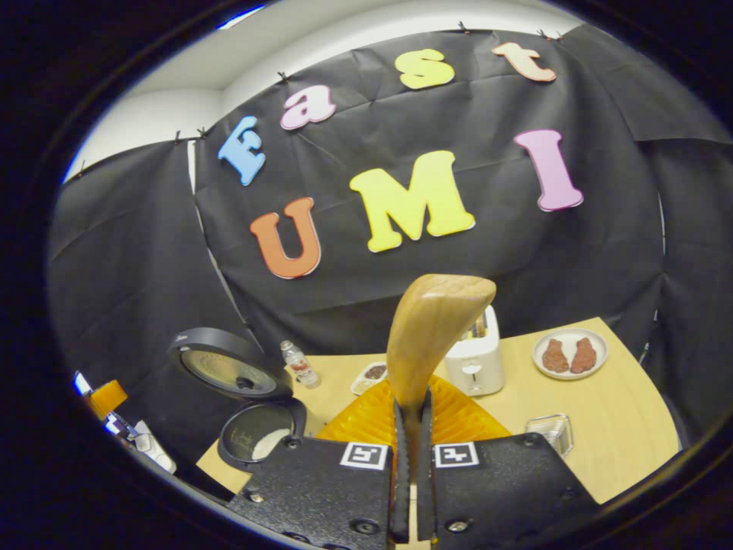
* **sensor-to-wooden spoon near x=431, y=336 distance (centimetres):** 8.6
* **camera proximity the little bottle near x=298, y=363 vs the white plate near x=569, y=353:** white plate
* **true distance the white toaster near x=477, y=359 to the spot at x=391, y=272 (centimetres):** 46.0
